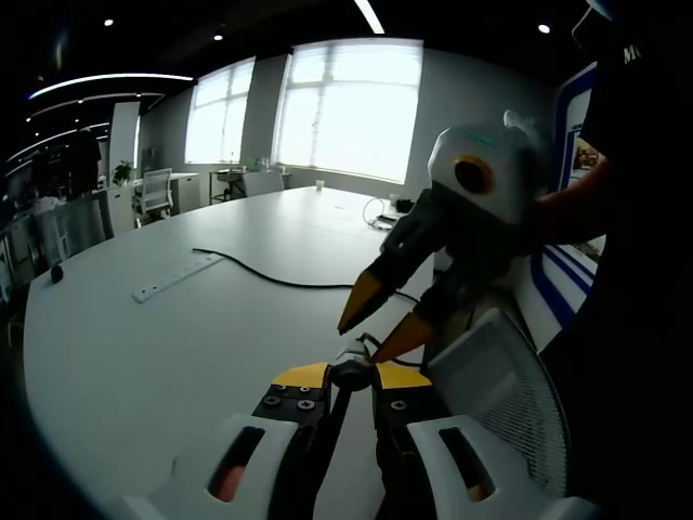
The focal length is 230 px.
Q1. Work out which of the point at 217,397 and the gland at 352,368 is closer to the camera.
A1. gland at 352,368

Q2. Pick the nearer of the point at 449,286 and the point at 406,443.
A2. point at 406,443

Q3. What's the range from the camera to the point at 435,360? Give it in inches.
A3. 13

